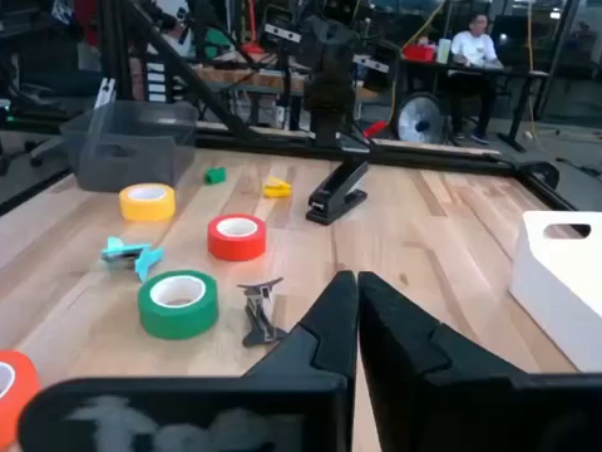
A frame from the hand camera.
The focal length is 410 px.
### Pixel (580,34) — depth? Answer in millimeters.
The depth is 3817mm.

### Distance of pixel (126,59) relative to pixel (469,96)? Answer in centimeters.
approx 387.2cm

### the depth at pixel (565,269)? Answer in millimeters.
About 406mm from the camera.

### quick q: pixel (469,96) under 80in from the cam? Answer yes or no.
No

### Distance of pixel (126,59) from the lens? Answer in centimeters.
70.1cm.

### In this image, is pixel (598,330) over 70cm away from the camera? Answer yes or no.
No

